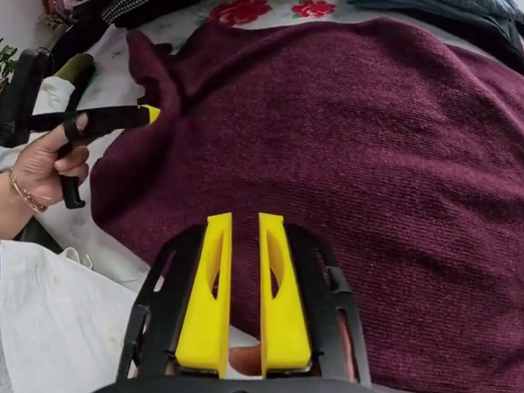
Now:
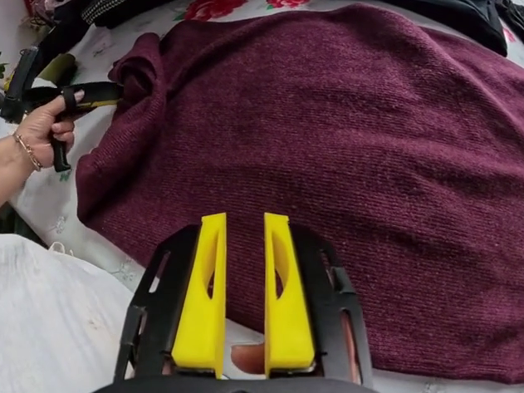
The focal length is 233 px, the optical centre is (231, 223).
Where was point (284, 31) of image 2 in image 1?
[311, 42]
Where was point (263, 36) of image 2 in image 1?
[290, 46]
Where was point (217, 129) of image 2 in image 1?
[245, 140]
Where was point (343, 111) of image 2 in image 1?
[373, 129]
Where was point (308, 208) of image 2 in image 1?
[338, 228]
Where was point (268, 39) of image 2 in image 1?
[296, 49]
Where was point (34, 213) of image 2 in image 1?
[50, 216]
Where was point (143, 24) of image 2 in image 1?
[163, 27]
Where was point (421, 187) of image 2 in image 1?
[448, 211]
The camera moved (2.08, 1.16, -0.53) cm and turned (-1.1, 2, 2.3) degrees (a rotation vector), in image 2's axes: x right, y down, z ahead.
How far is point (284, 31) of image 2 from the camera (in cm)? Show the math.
Match in image 1: (311, 42)
Lens distortion: too large to triangulate
Depth ≈ 28.9 cm
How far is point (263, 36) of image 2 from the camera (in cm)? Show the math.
Match in image 1: (290, 46)
Lens distortion: too large to triangulate
Depth ≈ 29.9 cm
